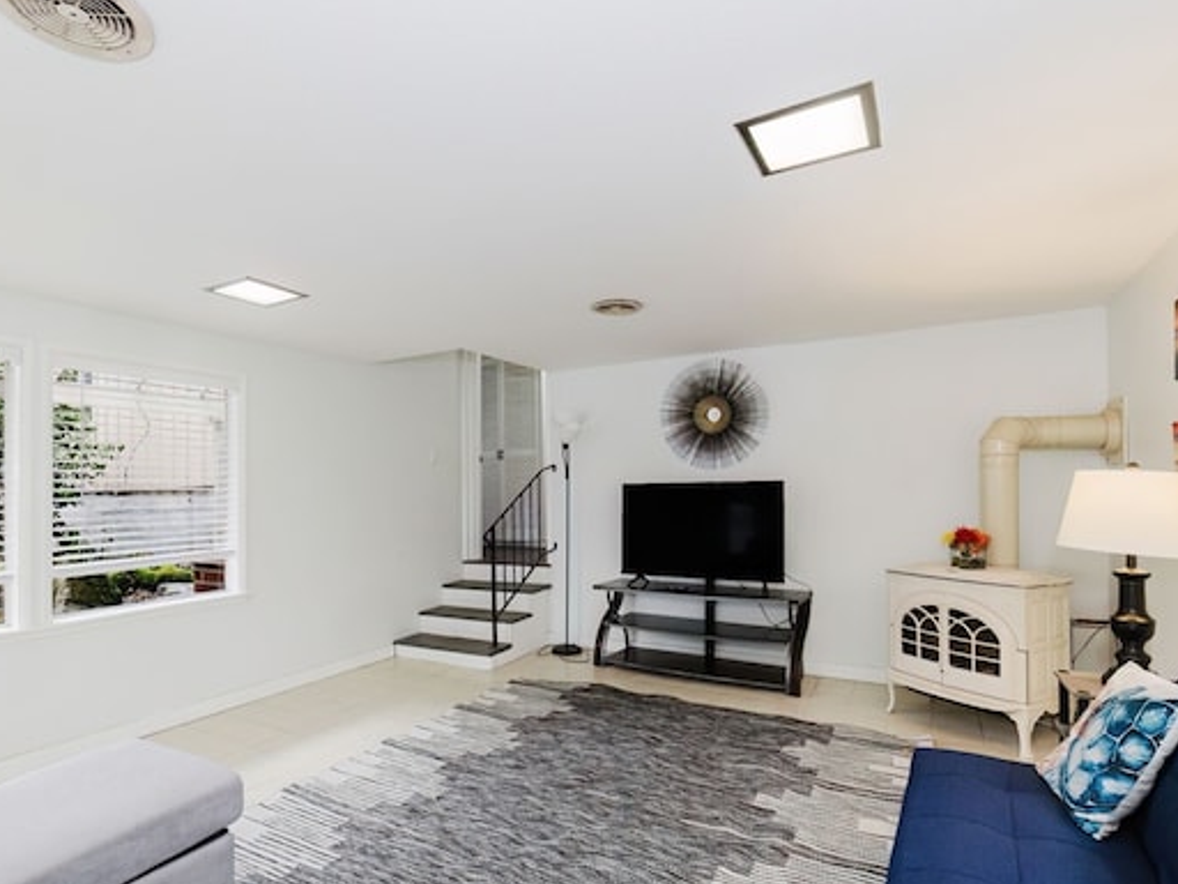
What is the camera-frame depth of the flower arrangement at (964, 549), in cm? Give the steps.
Edge pixels: (944, 541), (990, 541)
Physical size across the view ≈ 25.9 cm
Size in pixels = 990 − 944 = 46 px
Focal length ≈ 680 px
Depth = focal length × physical size / size in pixels = 680 × 25.9 / 46 = 382.9 cm
